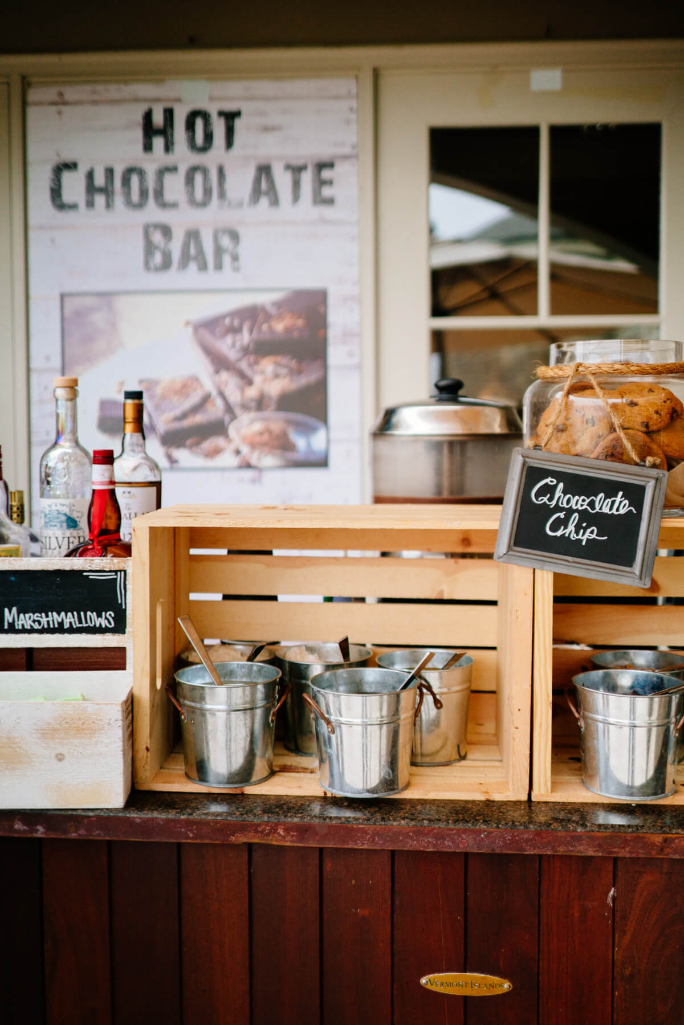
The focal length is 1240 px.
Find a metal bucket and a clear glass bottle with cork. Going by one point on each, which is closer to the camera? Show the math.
Metal bucket: at (364, 730), depth ≈ 137.5 cm
Clear glass bottle with cork: at (65, 478), depth ≈ 154.9 cm
Depths: 137.5 < 154.9
Closer to the camera: metal bucket
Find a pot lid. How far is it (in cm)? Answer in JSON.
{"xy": [448, 415], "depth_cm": 193.1}
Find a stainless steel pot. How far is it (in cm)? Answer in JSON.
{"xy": [444, 448], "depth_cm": 191.9}
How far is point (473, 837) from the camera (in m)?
1.354
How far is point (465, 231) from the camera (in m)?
2.667
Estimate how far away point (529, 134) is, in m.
2.630
